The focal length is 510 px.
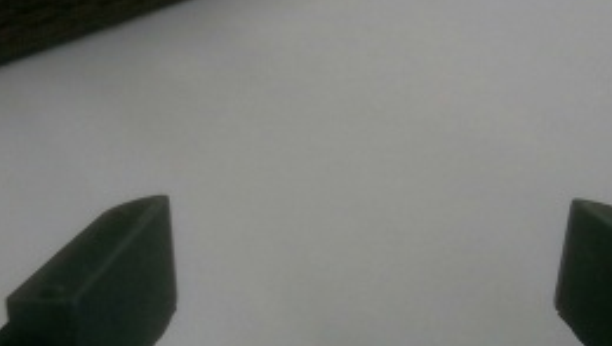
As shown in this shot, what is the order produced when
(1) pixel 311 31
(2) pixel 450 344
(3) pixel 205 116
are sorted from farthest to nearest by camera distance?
(1) pixel 311 31 → (3) pixel 205 116 → (2) pixel 450 344

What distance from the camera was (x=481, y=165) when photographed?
27.2 centimetres

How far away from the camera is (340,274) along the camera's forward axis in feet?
0.745

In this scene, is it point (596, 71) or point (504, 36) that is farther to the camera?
point (504, 36)

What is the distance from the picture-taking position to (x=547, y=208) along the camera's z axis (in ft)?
0.819

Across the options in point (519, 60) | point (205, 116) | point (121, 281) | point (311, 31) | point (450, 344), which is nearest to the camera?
point (121, 281)

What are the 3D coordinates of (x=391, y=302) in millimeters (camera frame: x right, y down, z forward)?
(37, 55, 216)

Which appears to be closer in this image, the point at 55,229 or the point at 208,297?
the point at 208,297

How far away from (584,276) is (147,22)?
36.9 centimetres

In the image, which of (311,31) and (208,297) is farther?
(311,31)

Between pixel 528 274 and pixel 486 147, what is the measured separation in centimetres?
8.4

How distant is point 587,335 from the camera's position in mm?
88

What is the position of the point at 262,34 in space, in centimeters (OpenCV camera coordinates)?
(-3.1, -10.0, 37.5)

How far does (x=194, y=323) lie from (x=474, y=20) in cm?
29.8

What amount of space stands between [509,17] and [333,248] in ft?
0.822

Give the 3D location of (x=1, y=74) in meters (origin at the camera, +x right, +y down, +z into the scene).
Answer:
(-0.202, -0.066, 0.346)

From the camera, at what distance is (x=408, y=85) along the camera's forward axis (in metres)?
0.325

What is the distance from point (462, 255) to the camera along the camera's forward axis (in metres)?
0.232

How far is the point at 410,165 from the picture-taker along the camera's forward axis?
0.274m

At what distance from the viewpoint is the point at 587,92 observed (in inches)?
12.35

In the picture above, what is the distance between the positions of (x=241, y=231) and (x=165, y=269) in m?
0.153

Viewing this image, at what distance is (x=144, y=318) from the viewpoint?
8.4 centimetres

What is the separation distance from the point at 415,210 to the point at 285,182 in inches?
2.67
